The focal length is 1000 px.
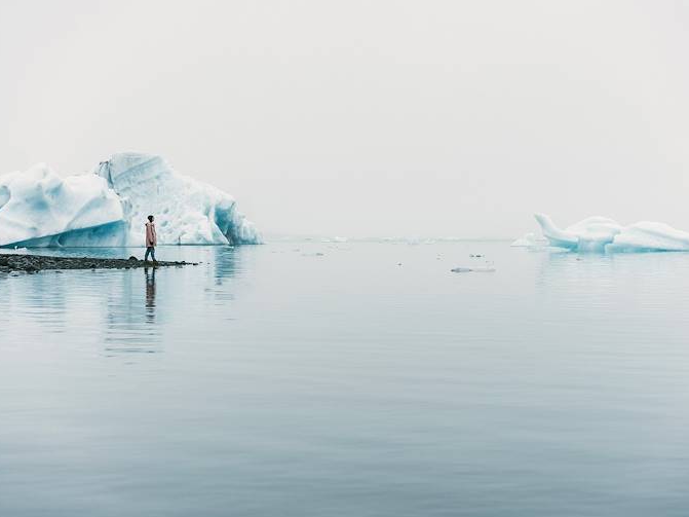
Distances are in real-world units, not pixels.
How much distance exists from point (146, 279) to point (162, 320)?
15557mm

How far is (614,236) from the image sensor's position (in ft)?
244

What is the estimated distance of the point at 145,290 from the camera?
27.5m

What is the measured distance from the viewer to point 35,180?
215ft

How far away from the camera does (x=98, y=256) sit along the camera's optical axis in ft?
198

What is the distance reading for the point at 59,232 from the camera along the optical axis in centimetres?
6895

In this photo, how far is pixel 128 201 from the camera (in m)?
77.4

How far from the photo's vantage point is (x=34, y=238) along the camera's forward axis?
69.7m

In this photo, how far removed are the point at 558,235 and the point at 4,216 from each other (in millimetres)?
39954

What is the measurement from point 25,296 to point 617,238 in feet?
186

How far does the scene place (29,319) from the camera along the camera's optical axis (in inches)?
730

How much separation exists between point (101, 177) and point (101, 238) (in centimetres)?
507

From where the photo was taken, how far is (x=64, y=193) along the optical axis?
6727cm

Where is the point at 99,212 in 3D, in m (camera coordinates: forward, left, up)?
(68.77, 16.81, 3.16)

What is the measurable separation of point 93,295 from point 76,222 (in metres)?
45.5

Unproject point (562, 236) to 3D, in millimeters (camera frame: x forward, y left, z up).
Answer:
(75618, -16619, 1646)

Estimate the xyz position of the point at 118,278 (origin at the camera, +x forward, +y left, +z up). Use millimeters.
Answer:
(33895, 7638, -663)

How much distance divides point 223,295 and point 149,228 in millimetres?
15400
